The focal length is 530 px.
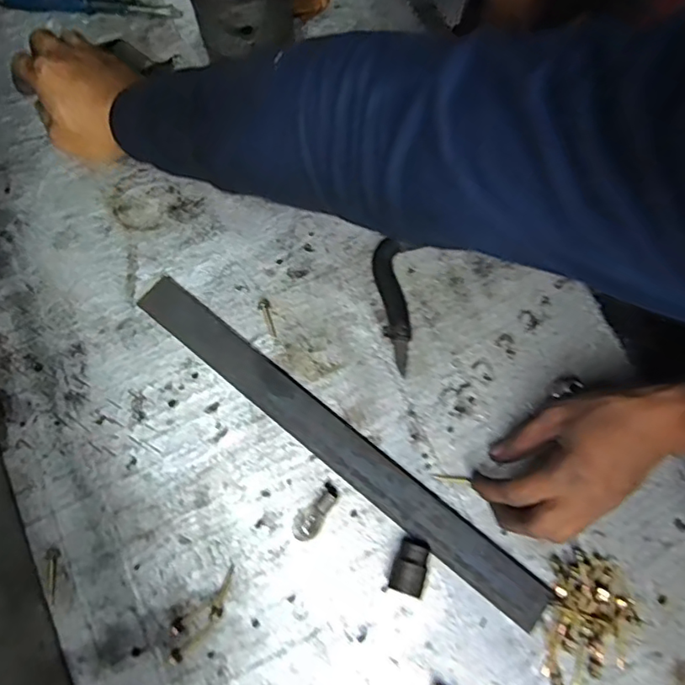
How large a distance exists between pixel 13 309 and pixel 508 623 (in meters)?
0.525

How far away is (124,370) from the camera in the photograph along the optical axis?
0.490 m

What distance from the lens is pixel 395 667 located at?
0.428 meters

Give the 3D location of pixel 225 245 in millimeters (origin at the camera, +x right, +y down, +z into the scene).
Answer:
(-115, -96, 523)

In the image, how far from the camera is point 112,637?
0.433 meters

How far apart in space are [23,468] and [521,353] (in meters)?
0.460

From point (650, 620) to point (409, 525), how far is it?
0.693 feet

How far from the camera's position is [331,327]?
50.3 centimetres

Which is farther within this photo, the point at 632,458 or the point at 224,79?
the point at 632,458

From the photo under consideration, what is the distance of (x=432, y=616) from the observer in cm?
43.9

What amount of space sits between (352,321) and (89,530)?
29.3cm

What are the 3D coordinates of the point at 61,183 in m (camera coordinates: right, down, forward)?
(-0.286, -0.162, 0.541)

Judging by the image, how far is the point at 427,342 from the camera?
1.635 ft

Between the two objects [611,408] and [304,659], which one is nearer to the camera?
[611,408]

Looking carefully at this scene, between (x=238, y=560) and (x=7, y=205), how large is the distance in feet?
1.368

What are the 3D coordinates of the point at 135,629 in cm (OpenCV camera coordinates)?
(-17.0, 23.5, 43.5)

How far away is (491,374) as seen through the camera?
0.491 m

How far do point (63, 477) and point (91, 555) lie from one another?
7.2 centimetres

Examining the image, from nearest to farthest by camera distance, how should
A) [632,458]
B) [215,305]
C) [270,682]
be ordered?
1. [632,458]
2. [270,682]
3. [215,305]

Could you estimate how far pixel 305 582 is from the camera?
0.446 metres

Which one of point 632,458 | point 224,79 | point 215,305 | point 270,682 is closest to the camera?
point 224,79

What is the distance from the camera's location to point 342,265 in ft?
1.699
